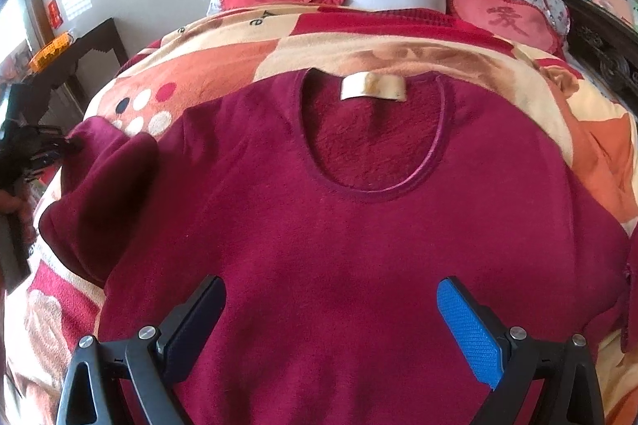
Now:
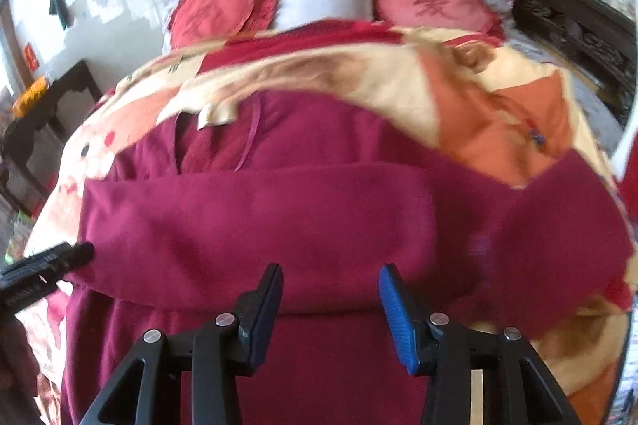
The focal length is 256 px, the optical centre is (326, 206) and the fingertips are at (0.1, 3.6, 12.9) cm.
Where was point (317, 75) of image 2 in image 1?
[479, 75]
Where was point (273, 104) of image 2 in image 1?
[462, 96]
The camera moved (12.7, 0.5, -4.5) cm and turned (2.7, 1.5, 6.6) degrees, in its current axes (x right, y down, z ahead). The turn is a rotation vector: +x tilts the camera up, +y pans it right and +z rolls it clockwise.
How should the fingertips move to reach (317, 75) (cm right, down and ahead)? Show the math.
Same point in image 1: (479, 75)
Lens distortion: too large to triangulate
Depth by eye ≈ 23.0 cm
Right of the camera ≈ -0.8 cm
Down from the camera ≈ -13.0 cm
Offset = (right, down, depth) − fingertips = (-0.8, -13.0, 23.0) − (0.1, 3.6, 12.9) = (-0.9, -16.6, 10.1) cm
Would the fingertips close on that exact spot? no
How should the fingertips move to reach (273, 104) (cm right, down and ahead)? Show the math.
Same point in image 1: (462, 96)
Lens distortion: too large to triangulate
Depth by eye ≈ 20.2 cm
Right of the camera ≈ -4.5 cm
Down from the camera ≈ -8.7 cm
Offset = (right, down, depth) − fingertips = (-4.5, -8.7, 20.2) − (0.1, 3.6, 12.9) = (-4.6, -12.3, 7.3) cm
Would the fingertips close on that exact spot? no
